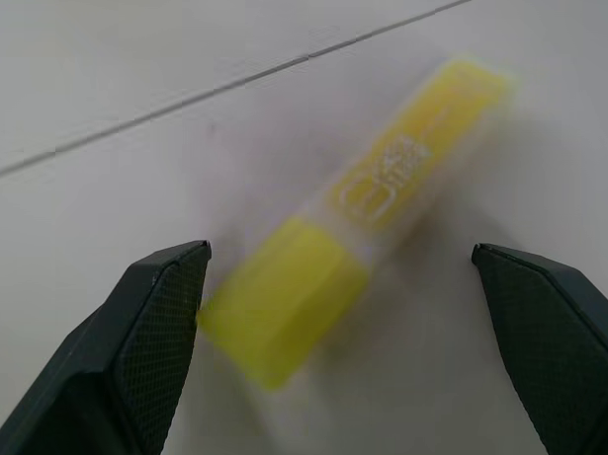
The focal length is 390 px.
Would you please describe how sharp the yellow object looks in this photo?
It looks blurry, and the markings on it are hard to read.
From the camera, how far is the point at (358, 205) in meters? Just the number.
0.10
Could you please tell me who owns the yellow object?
I'm sorry, but I can't tell who owns it from the photo.
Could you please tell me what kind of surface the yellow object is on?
A plain, pale surface with a thin dark line
